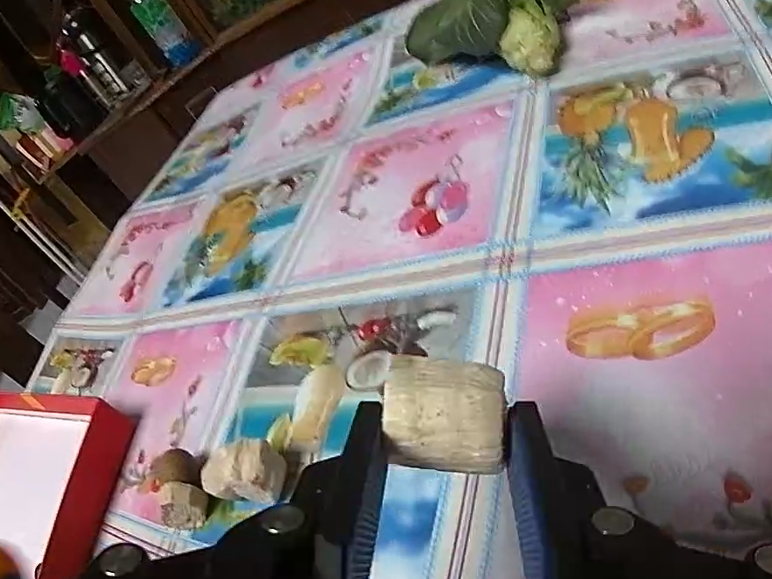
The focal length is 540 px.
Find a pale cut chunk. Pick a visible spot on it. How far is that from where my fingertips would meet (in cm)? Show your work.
Where the fingertips would meet: at (447, 433), depth ≈ 12.9 cm
Pale cut chunk: at (443, 415), depth ≈ 11.2 cm
Forward = object depth − fingertip depth = 11.2 − 12.9 = -1.7 cm
Right of the fingertips ≈ -0.1 cm
Down from the fingertips ≈ -0.9 cm
Total distance = √(forward² + right² + down²) = √((-1.7)² + (-0.1)² + (-0.9)²) = 1.9 cm
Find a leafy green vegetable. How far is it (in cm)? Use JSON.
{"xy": [502, 0], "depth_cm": 30.5}
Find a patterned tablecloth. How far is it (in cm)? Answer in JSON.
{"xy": [669, 250], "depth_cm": 19.4}
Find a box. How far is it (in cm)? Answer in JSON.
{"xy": [10, 479], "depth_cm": 29.1}
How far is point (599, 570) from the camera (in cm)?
7.0
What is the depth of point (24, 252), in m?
2.641
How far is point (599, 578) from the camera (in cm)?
7.0
